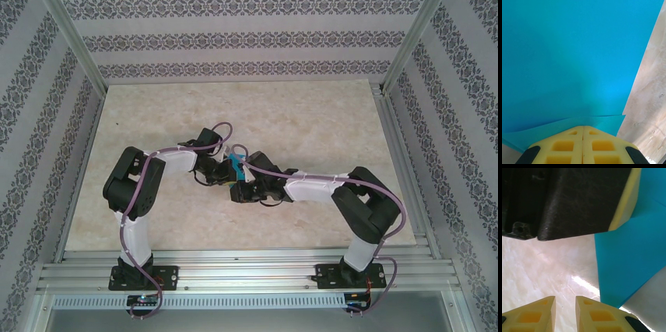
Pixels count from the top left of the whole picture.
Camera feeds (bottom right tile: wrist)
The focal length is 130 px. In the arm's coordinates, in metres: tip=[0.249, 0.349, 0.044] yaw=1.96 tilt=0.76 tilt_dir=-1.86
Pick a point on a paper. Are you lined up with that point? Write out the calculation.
Paper: at (626, 257)
Where the gripper would land if it went straight down: (588, 290)
Error right in the image ≈ 0.032 m
Error up in the image ≈ 0.031 m
Image right, in the arm's axes = (cos(yaw), sin(yaw)) = (cos(1.96), sin(1.96)) = (-0.379, 0.925)
Image up, in the arm's axes = (-sin(yaw), cos(yaw)) = (-0.925, -0.379)
Move = error right × image right + error up × image up = 0.032 × (-0.379, 0.925) + 0.031 × (-0.925, -0.379) = (-0.041, 0.018) m
Target = tip + move = (0.249, 0.349) + (-0.041, 0.018) = (0.208, 0.367) m
Length of the move = √((-0.041)² + 0.018²) = 0.045 m
Lined up (within 0.02 m)? 0.045 ≥ 0.02, so no
